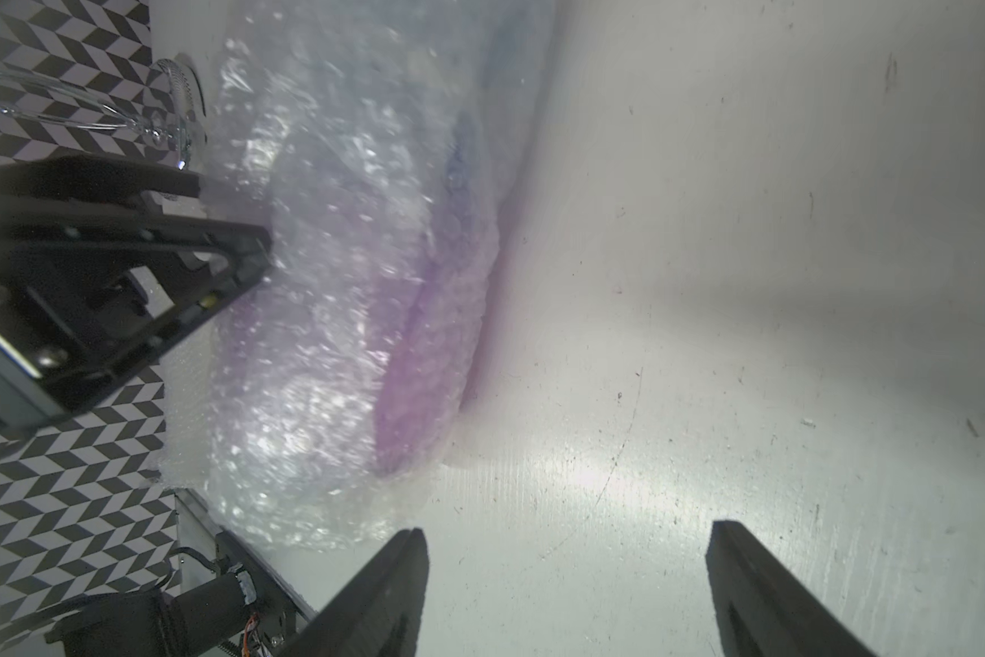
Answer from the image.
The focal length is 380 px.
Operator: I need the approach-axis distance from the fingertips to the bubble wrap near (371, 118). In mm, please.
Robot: 84 millimetres.
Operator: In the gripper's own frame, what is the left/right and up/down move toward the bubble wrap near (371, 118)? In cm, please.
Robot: Left by 5.7 centimetres and up by 9.0 centimetres.
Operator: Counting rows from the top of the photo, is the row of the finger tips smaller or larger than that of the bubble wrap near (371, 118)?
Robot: Larger.
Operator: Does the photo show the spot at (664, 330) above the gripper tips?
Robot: Yes.
